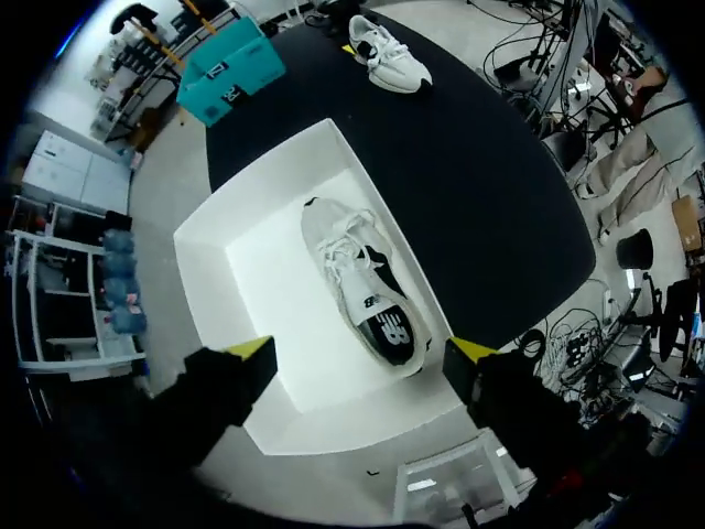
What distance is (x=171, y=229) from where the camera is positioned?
1492 mm

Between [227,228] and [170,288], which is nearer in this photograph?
[227,228]

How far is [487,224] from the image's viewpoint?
34.4cm

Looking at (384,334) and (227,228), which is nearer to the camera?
(384,334)

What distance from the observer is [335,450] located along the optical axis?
0.218 meters

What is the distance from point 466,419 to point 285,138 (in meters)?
1.465

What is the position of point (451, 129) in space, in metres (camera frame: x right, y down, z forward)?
(0.182, -0.252, 0.372)

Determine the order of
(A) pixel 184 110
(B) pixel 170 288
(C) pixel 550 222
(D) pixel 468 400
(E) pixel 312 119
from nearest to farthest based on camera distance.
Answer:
1. (D) pixel 468 400
2. (C) pixel 550 222
3. (E) pixel 312 119
4. (B) pixel 170 288
5. (A) pixel 184 110

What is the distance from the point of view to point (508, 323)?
320 mm

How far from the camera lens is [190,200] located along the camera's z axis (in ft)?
4.837

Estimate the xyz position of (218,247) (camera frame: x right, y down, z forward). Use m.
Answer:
(-0.278, -0.025, 0.407)

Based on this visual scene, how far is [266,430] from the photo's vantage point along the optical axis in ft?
0.899

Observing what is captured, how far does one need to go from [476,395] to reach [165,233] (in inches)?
88.86

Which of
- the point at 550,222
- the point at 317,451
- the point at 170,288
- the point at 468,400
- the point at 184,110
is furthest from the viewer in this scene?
the point at 184,110

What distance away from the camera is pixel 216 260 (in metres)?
0.385

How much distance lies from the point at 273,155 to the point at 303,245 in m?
0.166

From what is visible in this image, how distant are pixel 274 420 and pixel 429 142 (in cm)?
56.5

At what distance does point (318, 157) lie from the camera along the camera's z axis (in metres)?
0.326

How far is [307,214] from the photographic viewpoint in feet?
1.119

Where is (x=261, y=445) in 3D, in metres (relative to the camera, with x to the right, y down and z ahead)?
(-0.144, 0.281, 0.243)

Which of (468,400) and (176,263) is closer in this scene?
(468,400)

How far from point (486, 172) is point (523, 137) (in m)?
0.153

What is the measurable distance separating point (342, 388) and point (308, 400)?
0.075m
